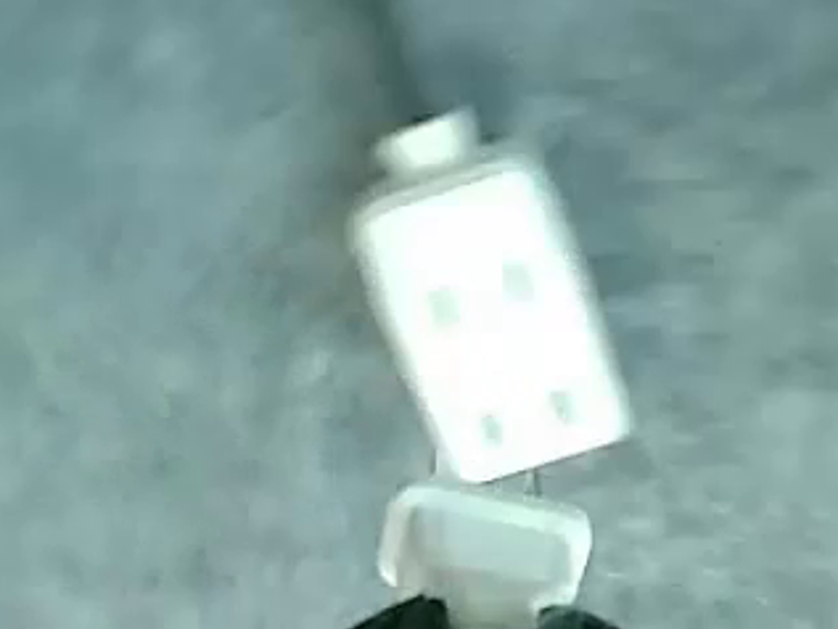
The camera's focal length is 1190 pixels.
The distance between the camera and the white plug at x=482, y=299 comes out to 179 mm.
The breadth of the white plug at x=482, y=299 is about 31 mm.
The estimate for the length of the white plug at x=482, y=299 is 56 mm.
